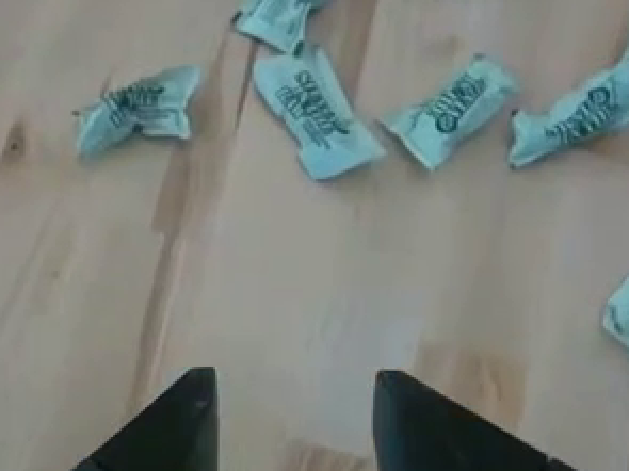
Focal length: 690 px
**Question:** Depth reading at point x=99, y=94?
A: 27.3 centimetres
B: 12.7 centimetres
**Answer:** A

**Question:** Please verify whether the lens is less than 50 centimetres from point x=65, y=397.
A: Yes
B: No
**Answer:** A

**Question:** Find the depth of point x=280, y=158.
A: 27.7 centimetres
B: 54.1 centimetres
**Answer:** A

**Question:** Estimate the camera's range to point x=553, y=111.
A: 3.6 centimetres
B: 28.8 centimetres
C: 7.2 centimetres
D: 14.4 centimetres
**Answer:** B

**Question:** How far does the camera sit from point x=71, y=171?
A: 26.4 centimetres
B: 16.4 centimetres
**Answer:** A

